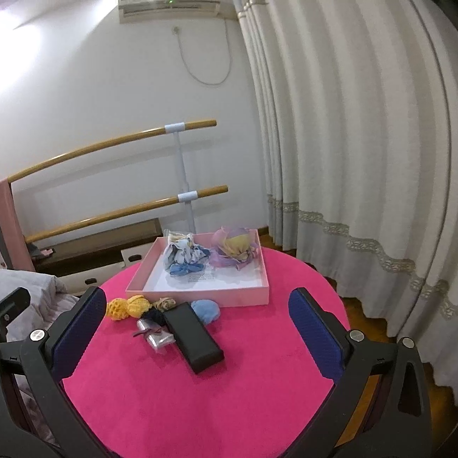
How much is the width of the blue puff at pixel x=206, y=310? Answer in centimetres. It measures about 3.9 centimetres.
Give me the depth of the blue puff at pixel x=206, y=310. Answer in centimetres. 35.3 centimetres, roughly.
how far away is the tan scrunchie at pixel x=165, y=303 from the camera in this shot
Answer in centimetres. Somewhere near 37.4 centimetres.
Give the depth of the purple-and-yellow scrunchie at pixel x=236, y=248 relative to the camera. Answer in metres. That's 0.471 metres.
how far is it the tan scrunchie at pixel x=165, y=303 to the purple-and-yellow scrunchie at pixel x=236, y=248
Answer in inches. roughly 7.7 inches
